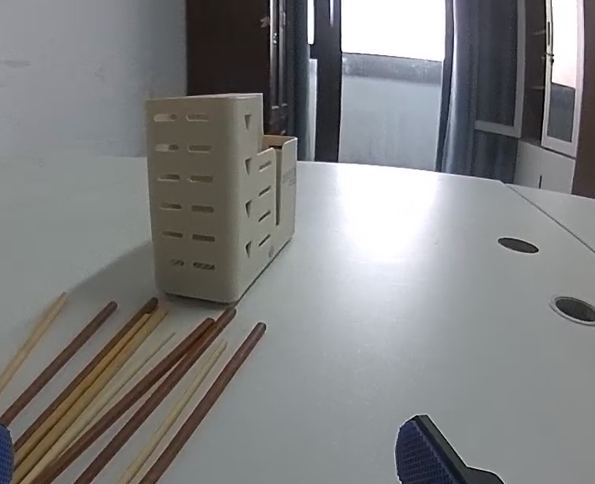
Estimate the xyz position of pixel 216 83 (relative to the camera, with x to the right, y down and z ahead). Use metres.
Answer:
(-0.384, -0.803, 2.325)

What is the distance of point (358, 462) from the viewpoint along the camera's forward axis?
0.23 m

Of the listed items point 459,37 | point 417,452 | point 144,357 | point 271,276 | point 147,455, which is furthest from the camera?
point 459,37

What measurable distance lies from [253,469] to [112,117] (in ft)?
5.36

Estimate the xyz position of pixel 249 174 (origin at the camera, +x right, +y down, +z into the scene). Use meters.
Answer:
(-0.035, -0.049, 0.353)

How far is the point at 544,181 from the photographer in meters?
2.40

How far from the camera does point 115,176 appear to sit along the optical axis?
2.805ft

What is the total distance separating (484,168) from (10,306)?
10.443 ft

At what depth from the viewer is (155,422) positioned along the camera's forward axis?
240 mm

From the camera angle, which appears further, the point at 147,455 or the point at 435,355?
the point at 435,355

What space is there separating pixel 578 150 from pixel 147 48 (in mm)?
1998

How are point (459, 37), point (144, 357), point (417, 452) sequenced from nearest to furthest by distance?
point (417, 452), point (144, 357), point (459, 37)

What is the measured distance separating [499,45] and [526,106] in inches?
18.17

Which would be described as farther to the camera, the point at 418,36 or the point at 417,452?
the point at 418,36

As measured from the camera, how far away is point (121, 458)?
0.692 feet

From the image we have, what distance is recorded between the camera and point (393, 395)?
0.28m

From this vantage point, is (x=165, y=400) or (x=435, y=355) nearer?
(x=165, y=400)

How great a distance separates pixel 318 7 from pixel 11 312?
3.29 meters

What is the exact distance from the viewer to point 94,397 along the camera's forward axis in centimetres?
25.6

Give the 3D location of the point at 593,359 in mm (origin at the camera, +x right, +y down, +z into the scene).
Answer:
(242, 84, 327)

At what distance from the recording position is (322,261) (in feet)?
1.57

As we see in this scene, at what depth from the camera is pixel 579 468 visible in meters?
0.22

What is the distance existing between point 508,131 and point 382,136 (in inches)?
36.92
